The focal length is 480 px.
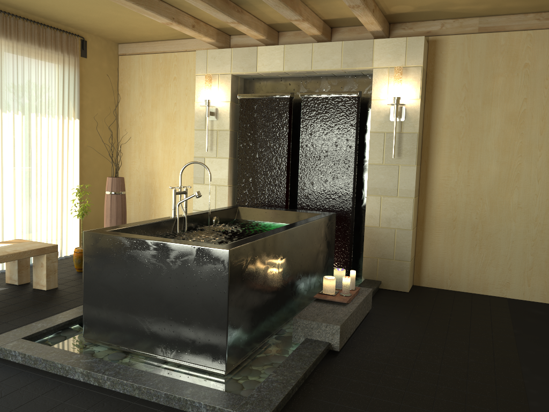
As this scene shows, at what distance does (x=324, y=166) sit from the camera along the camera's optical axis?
4.88 meters

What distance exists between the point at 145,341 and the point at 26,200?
2.96 meters

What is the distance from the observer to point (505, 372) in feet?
9.62

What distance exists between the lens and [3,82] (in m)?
4.71

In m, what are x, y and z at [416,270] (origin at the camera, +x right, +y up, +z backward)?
(1.46, -0.74, -4.89)

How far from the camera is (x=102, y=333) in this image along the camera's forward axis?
120 inches

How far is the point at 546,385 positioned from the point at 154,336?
2.33 meters

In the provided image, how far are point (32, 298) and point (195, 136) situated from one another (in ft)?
7.86

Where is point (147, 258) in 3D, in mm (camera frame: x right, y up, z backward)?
(-765, -361, -2856)

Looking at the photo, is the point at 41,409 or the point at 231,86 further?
the point at 231,86

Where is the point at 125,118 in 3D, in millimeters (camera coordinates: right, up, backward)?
(-1958, 1047, -6233)

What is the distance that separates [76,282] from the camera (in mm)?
4557

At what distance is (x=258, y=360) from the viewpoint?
9.65ft

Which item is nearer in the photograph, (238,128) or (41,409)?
(41,409)

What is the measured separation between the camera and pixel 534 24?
4.32 meters

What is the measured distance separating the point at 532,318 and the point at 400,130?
2.00m

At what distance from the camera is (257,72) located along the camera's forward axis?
5087 mm

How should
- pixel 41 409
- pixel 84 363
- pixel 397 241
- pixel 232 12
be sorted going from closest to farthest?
pixel 41 409 < pixel 84 363 < pixel 232 12 < pixel 397 241

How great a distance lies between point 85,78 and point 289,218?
3147 millimetres

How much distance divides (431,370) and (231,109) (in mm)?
3442

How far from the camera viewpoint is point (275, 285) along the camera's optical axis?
3274 millimetres

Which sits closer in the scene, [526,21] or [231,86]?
[526,21]

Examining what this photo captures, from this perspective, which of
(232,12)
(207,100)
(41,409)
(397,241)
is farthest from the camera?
(207,100)
